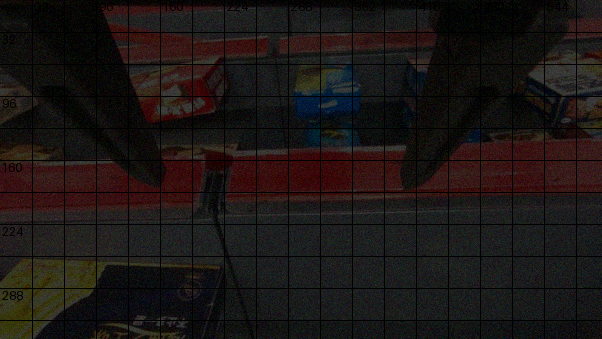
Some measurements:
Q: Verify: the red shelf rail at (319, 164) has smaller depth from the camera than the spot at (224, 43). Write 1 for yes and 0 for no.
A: 1
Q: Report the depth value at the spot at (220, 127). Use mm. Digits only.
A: 649
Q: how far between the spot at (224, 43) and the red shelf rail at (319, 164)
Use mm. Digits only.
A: 464
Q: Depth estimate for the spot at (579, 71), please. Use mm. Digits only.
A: 472
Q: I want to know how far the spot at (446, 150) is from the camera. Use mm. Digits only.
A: 95
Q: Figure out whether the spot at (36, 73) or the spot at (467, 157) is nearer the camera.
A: spot at (36, 73)
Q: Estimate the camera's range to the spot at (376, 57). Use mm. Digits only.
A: 553
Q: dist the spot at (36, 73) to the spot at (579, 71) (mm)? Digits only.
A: 647
